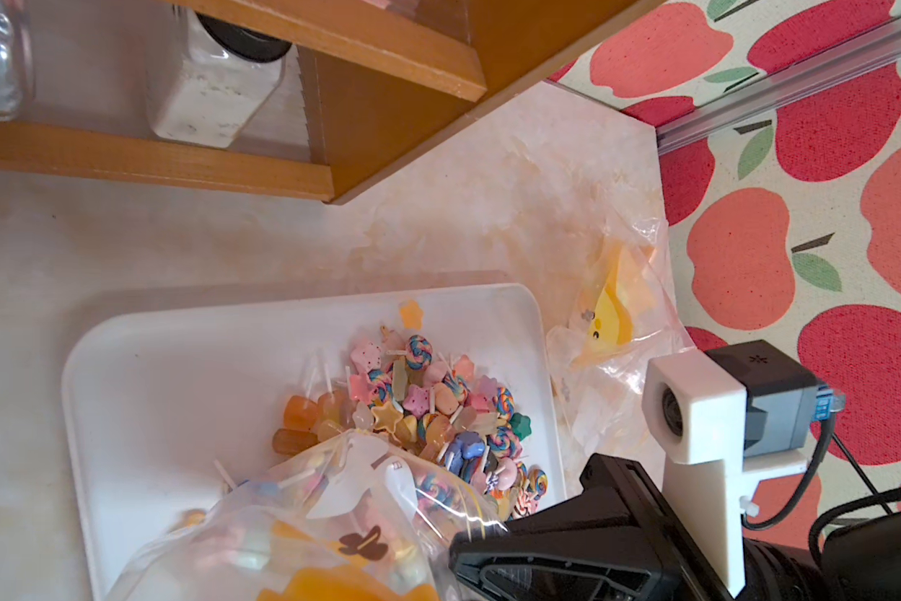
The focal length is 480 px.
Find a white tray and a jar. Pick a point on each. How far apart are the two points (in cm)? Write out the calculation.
White tray: pixel (181, 383), depth ≈ 26.9 cm
Jar: pixel (215, 67), depth ≈ 20.1 cm
Difference in the image plane ≈ 13.5 cm
Depth difference = 26.9 - 20.1 = 6.8 cm
Straight-line distance = √(difference in the image plane² + depth difference²) = √(13.5² + 6.8²) = 15.1 cm
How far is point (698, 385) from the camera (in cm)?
17.5
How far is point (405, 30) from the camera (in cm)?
18.8
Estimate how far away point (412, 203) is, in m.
0.39
